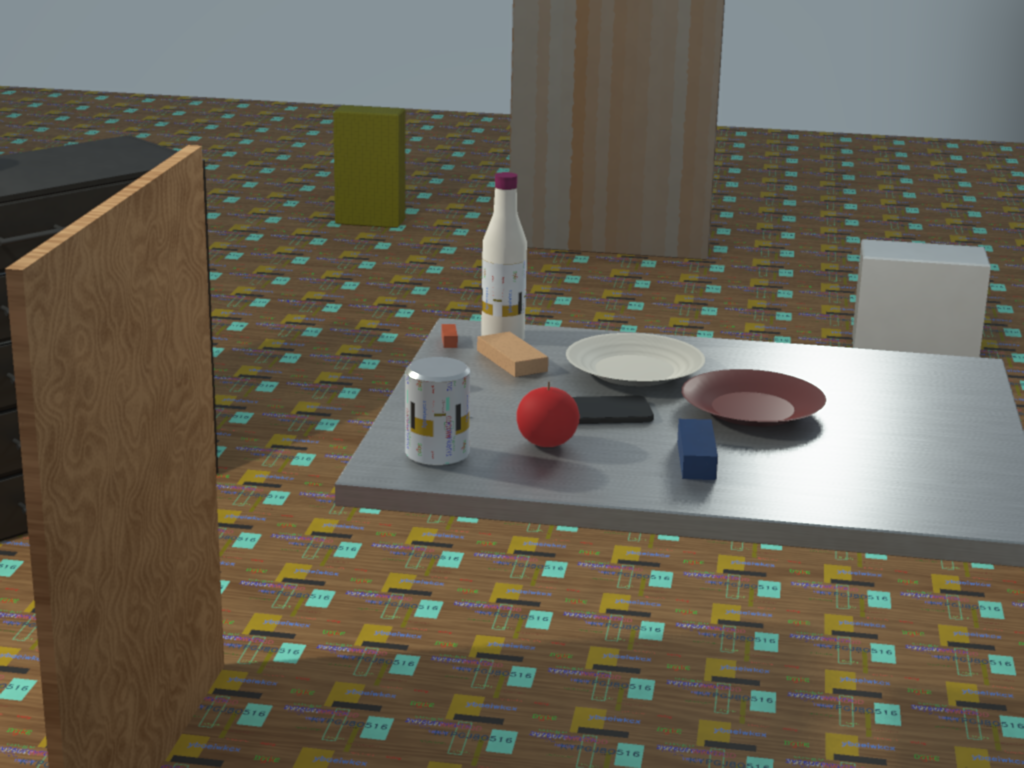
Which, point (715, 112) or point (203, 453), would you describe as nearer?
point (203, 453)

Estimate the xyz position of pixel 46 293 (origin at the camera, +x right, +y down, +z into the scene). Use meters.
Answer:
(-0.529, -0.103, 1.982)

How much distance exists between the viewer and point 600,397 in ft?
7.200

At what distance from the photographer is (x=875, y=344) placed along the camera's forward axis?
417.5 centimetres

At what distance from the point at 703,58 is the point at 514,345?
257.3cm

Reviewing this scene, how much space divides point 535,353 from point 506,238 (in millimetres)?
166

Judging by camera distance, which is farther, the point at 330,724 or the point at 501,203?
the point at 330,724

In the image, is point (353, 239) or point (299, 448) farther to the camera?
point (353, 239)

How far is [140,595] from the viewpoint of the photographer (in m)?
2.366

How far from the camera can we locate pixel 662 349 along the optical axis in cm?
235.6

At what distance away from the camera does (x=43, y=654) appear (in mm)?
2089

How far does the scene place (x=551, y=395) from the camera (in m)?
2.036

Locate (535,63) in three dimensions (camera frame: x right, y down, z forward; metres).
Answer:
(0.065, -0.880, 4.789)

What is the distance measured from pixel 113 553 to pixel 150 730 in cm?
33.1

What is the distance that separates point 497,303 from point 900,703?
933 millimetres

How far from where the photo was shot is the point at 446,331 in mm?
2390

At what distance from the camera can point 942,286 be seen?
409.9 cm
